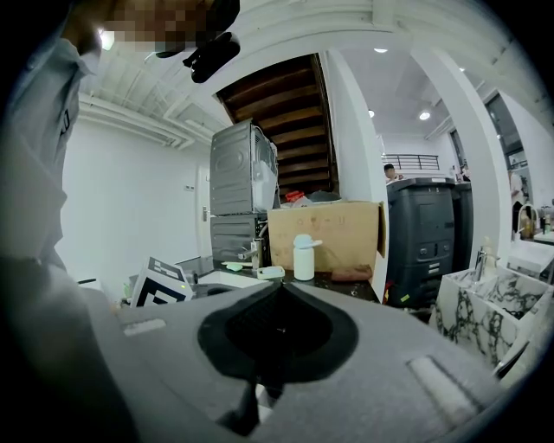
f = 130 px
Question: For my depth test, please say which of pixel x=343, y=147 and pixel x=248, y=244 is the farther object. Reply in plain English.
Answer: That would be pixel x=343, y=147.

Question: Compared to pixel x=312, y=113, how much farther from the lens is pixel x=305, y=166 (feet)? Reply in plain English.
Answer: Pixel x=305, y=166 is farther by 2.4 ft.

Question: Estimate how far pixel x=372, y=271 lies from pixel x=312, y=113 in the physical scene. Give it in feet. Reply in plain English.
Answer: Around 6.0 ft.

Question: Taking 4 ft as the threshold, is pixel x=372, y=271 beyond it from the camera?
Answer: No.

